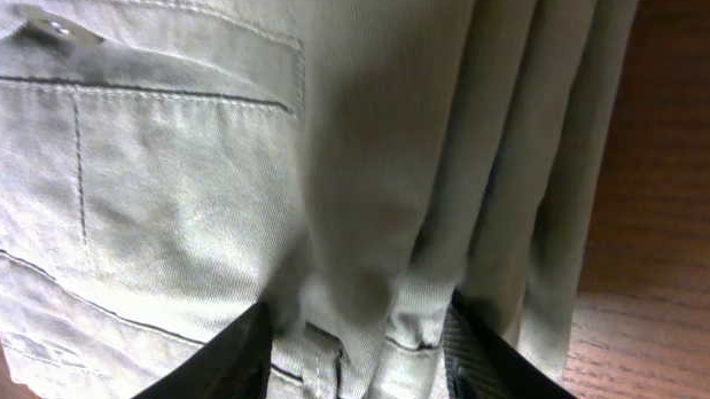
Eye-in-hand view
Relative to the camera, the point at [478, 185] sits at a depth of 0.074 metres.
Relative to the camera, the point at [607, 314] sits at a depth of 0.086 metres.
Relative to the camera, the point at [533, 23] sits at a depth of 0.065 metres.
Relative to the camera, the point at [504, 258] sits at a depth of 0.079 metres.
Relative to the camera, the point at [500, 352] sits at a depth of 0.068 metres.
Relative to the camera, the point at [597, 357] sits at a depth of 0.090 metres.
